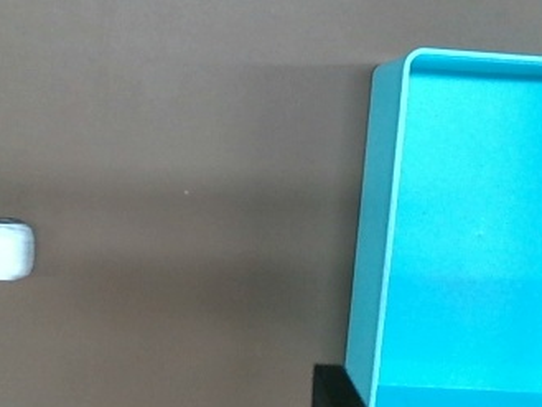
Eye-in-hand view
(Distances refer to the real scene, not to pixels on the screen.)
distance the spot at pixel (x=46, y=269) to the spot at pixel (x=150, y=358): 5 inches
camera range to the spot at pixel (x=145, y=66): 22 inches
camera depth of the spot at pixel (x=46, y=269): 22 inches
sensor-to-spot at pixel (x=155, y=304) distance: 23 inches
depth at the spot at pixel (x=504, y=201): 25 inches
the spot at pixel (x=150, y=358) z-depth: 24 inches
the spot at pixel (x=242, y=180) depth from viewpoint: 23 inches
